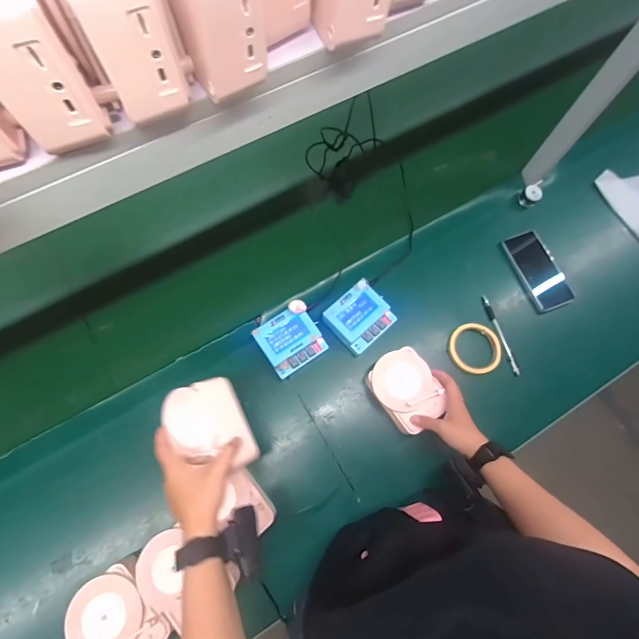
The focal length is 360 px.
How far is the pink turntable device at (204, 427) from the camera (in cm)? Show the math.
Edges: (197, 381), (235, 468)
True span ≈ 12.6 cm
Span in the image = √((235 - 197)² + (468 - 381)²) = 95 px
Distance = focal length × true span / span in the image = 360 × 12.6 / 95 = 47.7 cm
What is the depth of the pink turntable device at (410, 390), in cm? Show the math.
Edges: (389, 352), (437, 418)
True span ≈ 14.0 cm
Span in the image = √((437 - 389)² + (418 - 352)²) = 82 px
Distance = focal length × true span / span in the image = 360 × 14.0 / 82 = 61.5 cm
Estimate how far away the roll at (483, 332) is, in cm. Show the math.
Edges: (447, 348), (502, 348)
True span ≈ 10.2 cm
Span in the image = 502 - 447 = 55 px
Distance = focal length × true span / span in the image = 360 × 10.2 / 55 = 66.8 cm
